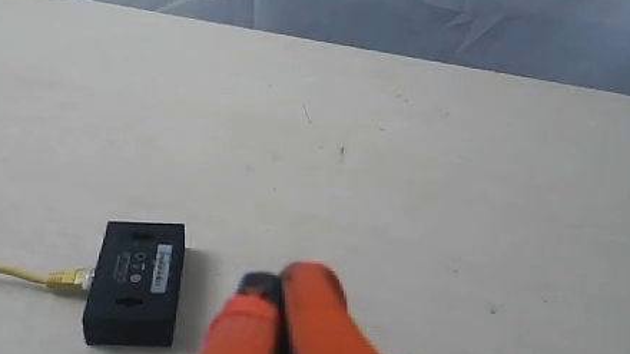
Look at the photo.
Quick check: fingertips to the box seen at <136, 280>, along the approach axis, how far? ~289 mm
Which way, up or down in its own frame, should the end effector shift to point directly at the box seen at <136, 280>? down
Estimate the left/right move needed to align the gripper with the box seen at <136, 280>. 87 mm left
